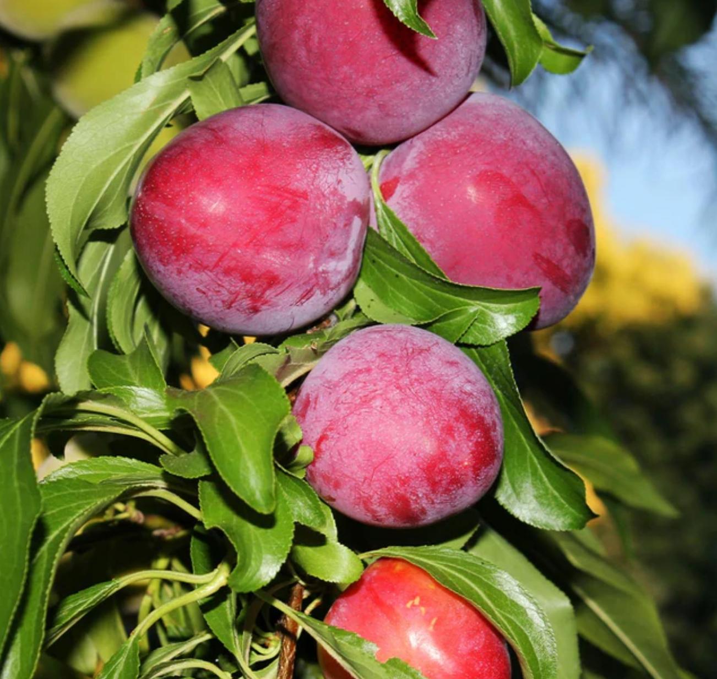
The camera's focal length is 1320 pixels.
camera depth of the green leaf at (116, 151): 30cm.
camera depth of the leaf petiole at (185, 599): 27cm.
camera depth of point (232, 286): 28cm.
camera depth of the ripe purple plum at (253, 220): 28cm.
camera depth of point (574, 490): 30cm.
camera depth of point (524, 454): 30cm.
